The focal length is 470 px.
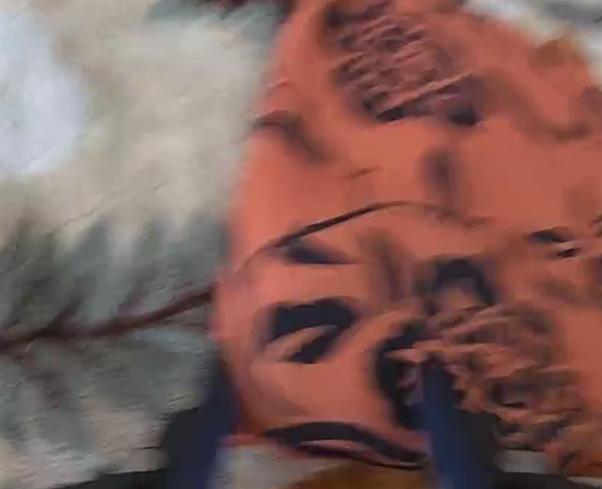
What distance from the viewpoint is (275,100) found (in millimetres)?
148

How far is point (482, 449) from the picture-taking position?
3.11 inches

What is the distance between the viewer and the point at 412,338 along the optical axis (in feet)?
0.395

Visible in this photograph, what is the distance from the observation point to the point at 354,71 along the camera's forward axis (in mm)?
164

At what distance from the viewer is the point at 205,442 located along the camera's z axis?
0.082 m

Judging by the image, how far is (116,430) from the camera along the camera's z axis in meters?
0.107

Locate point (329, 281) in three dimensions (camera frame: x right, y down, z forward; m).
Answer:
(0.007, 0.010, 0.121)

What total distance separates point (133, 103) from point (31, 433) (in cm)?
11.0

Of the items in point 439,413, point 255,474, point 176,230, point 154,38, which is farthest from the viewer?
point 154,38

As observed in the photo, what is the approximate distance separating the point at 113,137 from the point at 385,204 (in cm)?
9.0

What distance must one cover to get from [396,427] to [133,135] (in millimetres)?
119

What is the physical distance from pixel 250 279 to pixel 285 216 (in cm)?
2.1

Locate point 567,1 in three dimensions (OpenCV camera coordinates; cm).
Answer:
(26.6, -25.0, 37.1)

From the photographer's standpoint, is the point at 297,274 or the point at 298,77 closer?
the point at 297,274

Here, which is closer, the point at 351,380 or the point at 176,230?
the point at 351,380

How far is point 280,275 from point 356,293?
20mm

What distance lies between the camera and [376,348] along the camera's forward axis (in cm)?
11.5

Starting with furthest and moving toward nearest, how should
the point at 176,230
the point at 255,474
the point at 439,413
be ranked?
the point at 176,230
the point at 255,474
the point at 439,413

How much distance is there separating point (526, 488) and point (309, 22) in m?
0.170

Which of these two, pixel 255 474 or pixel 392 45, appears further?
pixel 392 45

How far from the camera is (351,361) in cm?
11.2

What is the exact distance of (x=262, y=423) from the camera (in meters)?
0.107

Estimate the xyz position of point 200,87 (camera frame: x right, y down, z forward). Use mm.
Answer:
(-38, -58, 165)
